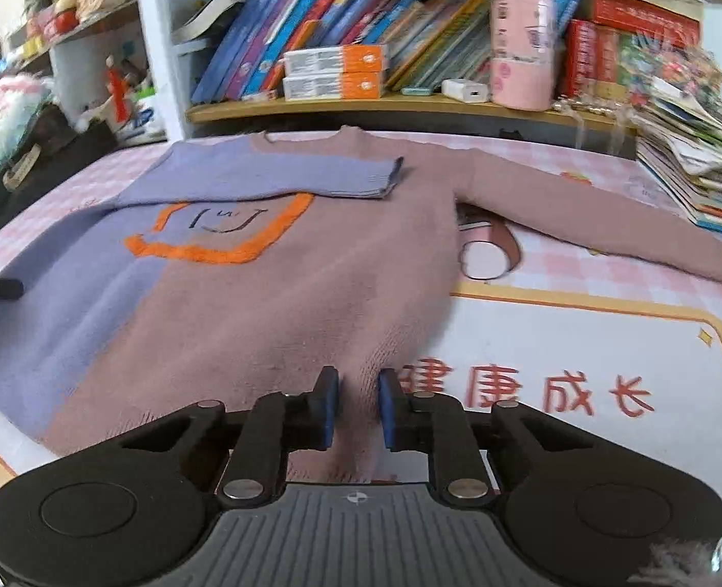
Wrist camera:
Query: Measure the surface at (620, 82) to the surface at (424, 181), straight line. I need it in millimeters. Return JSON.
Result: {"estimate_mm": 482}
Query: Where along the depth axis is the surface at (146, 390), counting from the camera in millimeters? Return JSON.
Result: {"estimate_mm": 155}
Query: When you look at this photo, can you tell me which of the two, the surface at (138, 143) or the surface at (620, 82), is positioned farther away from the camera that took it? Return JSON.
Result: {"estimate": "surface at (138, 143)"}
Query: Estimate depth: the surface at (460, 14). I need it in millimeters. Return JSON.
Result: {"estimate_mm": 429}
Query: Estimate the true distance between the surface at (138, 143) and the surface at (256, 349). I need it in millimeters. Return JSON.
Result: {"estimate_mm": 741}
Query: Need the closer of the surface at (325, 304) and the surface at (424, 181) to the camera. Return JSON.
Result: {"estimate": "surface at (325, 304)"}
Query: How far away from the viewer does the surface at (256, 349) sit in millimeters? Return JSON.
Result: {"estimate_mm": 170}
